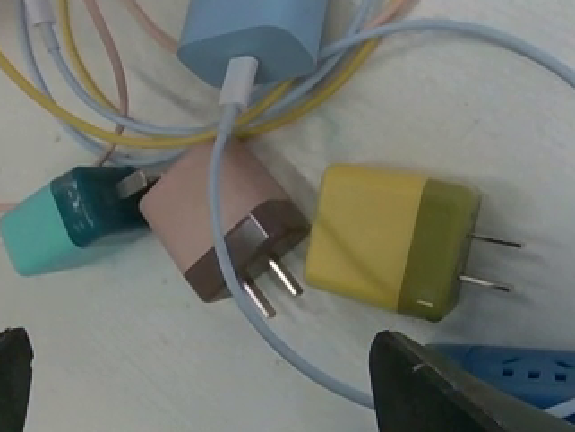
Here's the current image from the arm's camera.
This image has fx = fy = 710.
**A person faces the camera. To push the yellow plug toward the blue charger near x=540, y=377, which way should they slide it, their left or right?**
left

**Suppose the image were accidentally flipped horizontally. Would the yellow plug then show up to the left or right of the blue charger?**
right

